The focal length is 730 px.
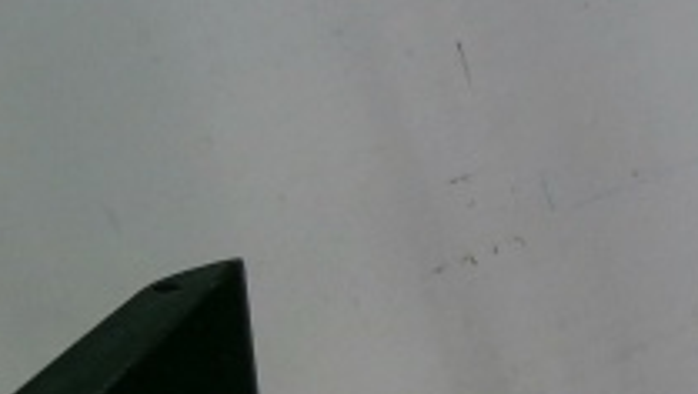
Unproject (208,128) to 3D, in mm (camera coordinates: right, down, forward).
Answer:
(-44, -22, 251)

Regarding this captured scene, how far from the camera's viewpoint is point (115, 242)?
25.0 cm

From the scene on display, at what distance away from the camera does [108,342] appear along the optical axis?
8.1 centimetres

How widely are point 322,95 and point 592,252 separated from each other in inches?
4.18

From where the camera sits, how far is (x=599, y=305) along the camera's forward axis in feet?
0.792

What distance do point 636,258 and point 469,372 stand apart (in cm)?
7.1

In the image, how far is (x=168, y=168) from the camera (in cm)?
25.1

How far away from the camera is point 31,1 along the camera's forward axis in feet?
0.836

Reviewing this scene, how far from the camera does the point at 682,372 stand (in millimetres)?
239

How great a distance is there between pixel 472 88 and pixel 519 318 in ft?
0.264

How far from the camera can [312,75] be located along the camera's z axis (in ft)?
0.821

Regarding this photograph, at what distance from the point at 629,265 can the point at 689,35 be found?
8.5 centimetres

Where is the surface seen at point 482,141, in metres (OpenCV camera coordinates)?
(0.046, -0.019, 0.246)

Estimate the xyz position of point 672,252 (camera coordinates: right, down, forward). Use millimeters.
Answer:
(114, 19, 241)

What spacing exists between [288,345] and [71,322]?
0.068 meters

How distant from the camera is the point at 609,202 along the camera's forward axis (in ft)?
0.798

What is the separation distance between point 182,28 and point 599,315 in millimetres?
168

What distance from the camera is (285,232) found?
0.248 meters
